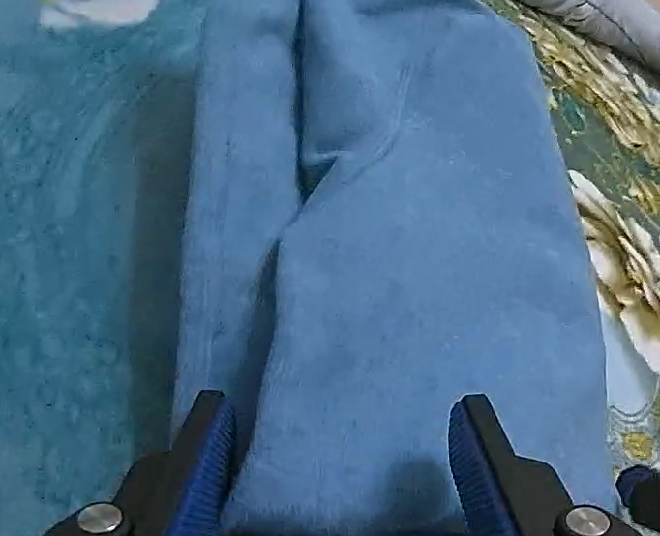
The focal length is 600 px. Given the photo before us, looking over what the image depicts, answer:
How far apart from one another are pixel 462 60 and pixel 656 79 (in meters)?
0.913

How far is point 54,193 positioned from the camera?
16.7 centimetres

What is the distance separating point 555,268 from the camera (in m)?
0.186

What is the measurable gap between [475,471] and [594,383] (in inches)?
3.78

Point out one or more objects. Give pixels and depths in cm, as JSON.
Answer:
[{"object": "folded blue garment", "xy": [395, 247], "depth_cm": 16.1}]

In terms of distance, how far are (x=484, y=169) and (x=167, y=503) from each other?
6.03 inches

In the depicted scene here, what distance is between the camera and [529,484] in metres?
0.086

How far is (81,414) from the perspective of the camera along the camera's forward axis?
0.137 metres

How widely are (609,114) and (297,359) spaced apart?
54.3 cm

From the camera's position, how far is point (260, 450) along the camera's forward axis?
0.390 feet

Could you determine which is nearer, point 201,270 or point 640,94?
point 201,270

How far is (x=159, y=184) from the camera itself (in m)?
0.192

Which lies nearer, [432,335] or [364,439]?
[364,439]

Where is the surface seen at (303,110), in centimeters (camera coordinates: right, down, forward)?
(-0.8, -4.9, 18.0)

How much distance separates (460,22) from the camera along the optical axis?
223mm

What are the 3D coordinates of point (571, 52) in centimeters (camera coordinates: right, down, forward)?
(28.5, -25.3, 62.8)

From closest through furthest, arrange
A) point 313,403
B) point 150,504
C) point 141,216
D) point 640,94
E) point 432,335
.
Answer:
point 150,504 → point 313,403 → point 432,335 → point 141,216 → point 640,94

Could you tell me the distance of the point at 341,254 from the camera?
0.152 metres
